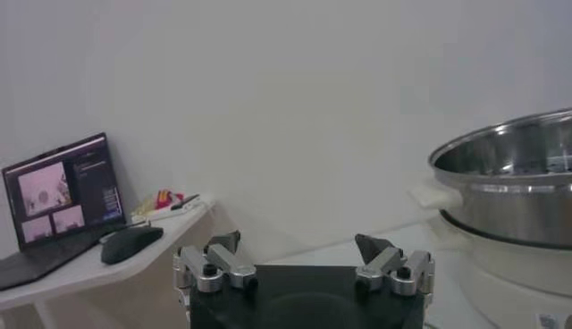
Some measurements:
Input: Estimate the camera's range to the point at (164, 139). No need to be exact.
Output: roughly 76 cm
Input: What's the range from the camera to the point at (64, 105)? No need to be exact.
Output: roughly 78 cm
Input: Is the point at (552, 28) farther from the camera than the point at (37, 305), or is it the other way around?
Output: the point at (37, 305)
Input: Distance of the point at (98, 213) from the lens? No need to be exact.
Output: roughly 78 cm
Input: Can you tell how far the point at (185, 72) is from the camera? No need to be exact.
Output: roughly 73 cm
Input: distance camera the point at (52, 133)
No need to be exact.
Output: roughly 80 cm
